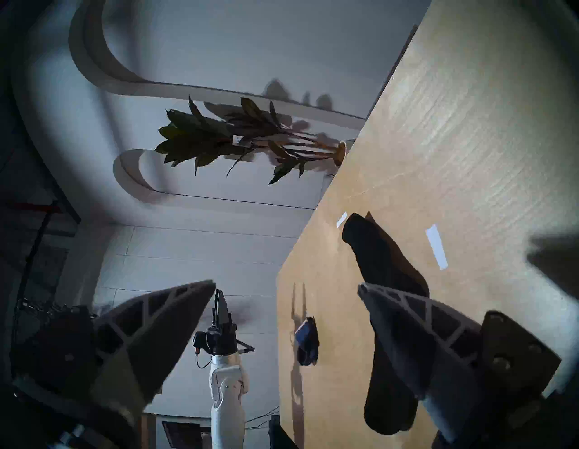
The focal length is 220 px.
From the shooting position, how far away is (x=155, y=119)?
1.503 meters

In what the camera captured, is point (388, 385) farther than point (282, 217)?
No

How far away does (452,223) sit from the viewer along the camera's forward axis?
0.622 ft

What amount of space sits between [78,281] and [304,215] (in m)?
2.751

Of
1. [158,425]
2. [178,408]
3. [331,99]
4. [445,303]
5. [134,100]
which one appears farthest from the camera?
[158,425]

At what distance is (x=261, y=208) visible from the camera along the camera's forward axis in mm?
2648

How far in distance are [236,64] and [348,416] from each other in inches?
72.08

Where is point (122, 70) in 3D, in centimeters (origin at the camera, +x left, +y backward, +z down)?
(119.9, -131.6, -111.8)

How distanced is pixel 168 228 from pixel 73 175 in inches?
47.31

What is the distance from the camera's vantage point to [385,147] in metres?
0.298

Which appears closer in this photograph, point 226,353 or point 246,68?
point 226,353

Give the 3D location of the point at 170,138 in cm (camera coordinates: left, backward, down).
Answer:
(72.8, -131.7, -53.8)

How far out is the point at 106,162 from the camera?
178.7 centimetres

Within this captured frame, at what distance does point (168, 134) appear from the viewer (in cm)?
129.4

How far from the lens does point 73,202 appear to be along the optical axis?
7.153 feet

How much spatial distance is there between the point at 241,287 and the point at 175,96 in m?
1.992

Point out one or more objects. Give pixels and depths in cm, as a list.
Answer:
- black sock [375,250]: 28.3 cm
- navy sock [305,340]: 47.2 cm

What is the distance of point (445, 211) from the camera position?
0.649 ft
